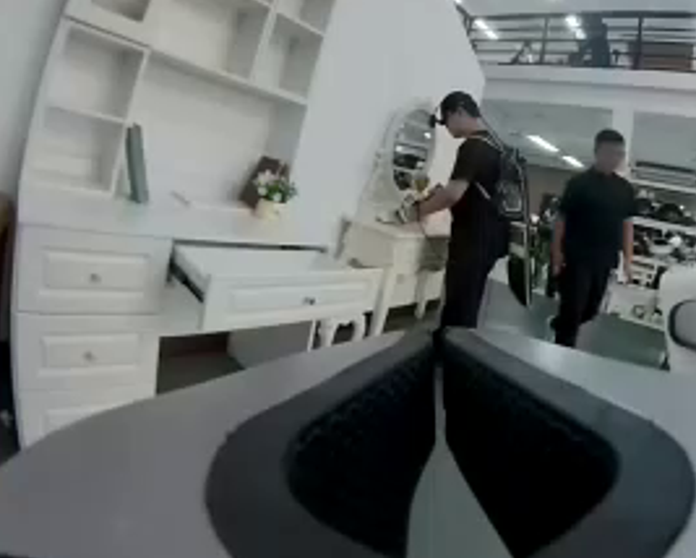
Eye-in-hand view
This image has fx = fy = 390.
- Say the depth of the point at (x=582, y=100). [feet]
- Somewhere near 12.2 feet.
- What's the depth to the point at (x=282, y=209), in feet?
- Close to 5.4 feet.
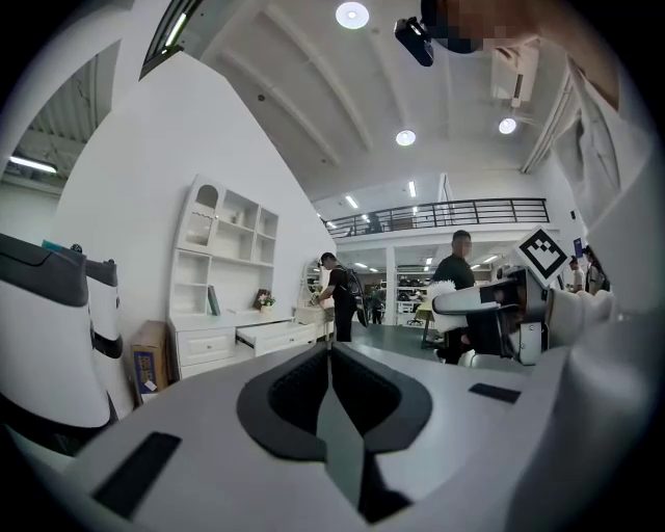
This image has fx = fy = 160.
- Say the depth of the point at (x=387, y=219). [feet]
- Somewhere near 16.7 feet.
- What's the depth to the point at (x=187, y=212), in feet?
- Close to 3.1 feet.
